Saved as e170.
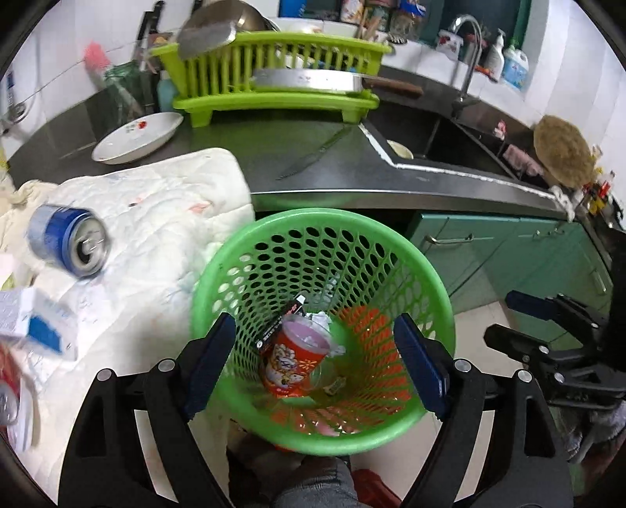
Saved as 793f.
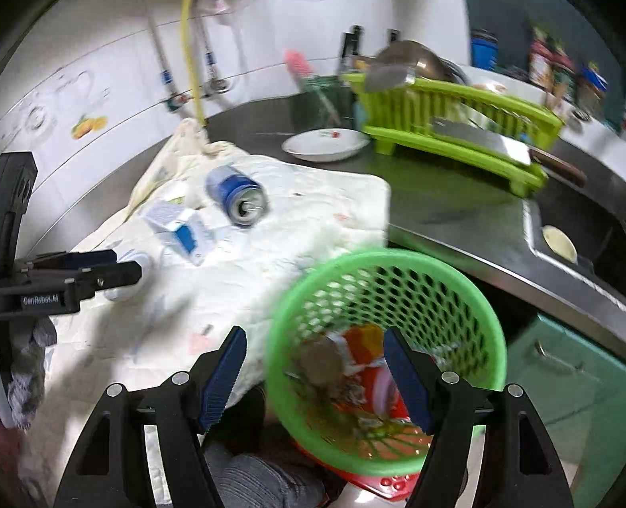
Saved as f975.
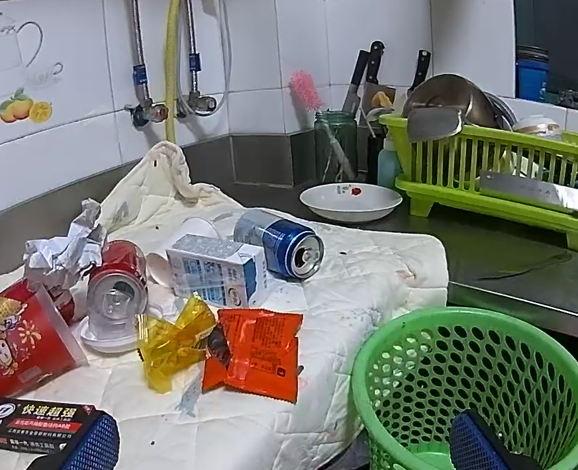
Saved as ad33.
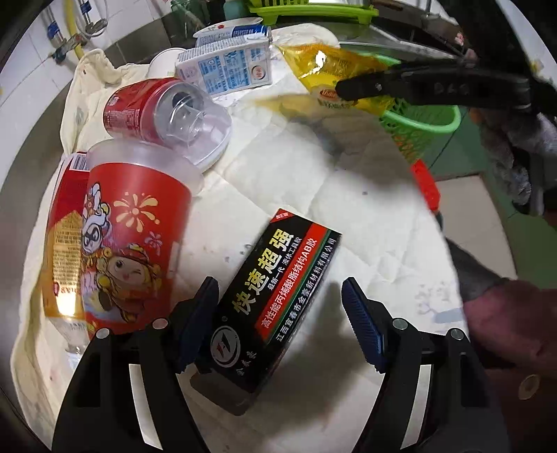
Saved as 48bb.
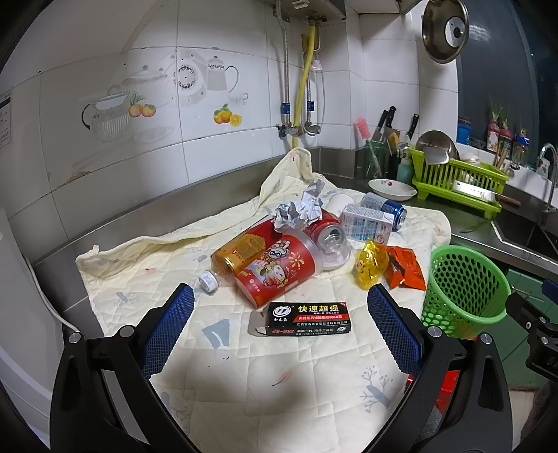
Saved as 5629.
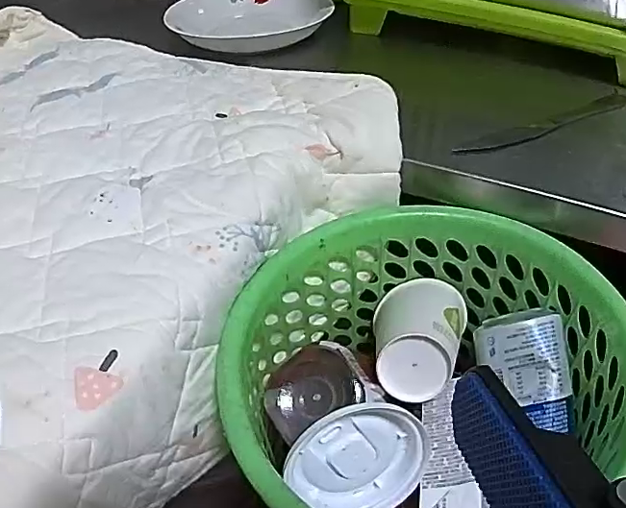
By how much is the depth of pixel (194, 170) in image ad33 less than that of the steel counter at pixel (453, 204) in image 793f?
20.9 cm
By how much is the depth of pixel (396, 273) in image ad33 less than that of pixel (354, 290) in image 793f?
22.2 cm
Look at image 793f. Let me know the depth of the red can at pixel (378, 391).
29.0 cm
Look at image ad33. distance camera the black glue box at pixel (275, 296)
11.1 cm
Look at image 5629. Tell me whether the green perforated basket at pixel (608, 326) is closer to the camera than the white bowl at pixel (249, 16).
yes
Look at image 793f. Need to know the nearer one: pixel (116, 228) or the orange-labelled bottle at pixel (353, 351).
the orange-labelled bottle at pixel (353, 351)
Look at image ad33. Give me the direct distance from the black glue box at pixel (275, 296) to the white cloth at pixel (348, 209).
8.3 cm
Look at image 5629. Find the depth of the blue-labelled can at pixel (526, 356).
37.4 cm
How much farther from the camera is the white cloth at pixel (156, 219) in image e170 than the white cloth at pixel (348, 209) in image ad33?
5.4 cm
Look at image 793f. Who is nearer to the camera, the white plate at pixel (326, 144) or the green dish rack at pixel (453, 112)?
the green dish rack
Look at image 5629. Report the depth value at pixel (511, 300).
44.2 cm
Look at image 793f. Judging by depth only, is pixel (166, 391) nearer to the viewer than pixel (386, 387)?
yes
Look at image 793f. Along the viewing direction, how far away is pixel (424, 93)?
33.0 cm
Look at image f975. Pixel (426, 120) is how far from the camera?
63.2 cm
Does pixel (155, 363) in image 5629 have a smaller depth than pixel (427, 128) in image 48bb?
yes
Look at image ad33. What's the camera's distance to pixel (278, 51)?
27.4 cm
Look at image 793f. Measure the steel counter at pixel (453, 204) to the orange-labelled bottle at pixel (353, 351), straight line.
26.8 cm
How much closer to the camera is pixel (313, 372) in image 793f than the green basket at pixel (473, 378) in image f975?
21.0 cm
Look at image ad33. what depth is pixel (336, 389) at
10.3 cm
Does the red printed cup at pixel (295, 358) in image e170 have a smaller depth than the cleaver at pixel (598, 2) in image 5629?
yes
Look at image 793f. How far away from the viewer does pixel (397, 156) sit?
47.2 cm
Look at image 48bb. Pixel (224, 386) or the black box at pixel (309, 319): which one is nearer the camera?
pixel (224, 386)
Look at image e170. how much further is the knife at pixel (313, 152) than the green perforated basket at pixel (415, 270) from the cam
6.4 cm
